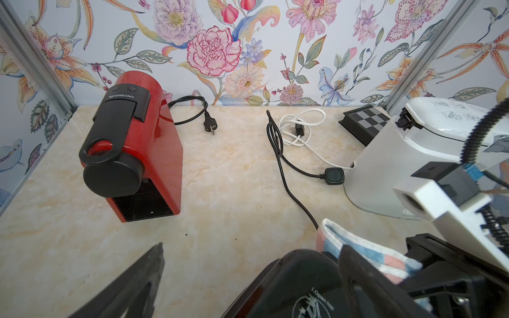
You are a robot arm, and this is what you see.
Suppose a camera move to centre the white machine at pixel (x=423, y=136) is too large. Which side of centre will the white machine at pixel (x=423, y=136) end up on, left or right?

left

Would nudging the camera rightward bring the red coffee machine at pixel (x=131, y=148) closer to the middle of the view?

no

